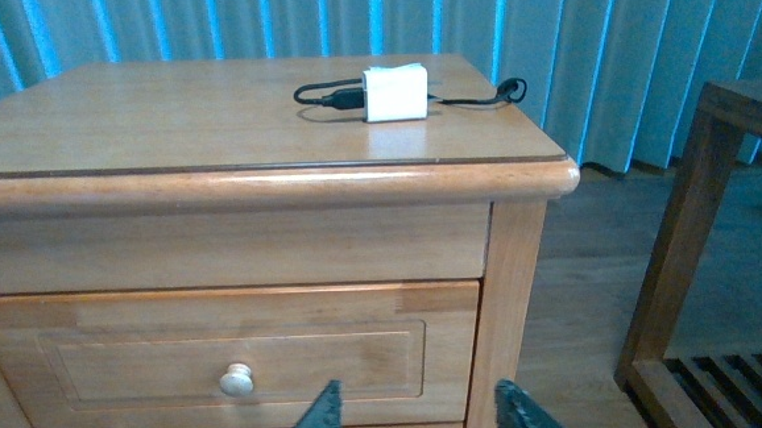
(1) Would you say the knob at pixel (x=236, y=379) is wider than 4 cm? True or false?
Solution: false
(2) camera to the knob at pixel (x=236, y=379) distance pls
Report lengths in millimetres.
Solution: roughly 391 mm
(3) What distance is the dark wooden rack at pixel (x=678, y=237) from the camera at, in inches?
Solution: roughly 27.4 in
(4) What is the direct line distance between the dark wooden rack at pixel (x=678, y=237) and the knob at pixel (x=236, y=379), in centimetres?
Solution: roughly 61.0 cm
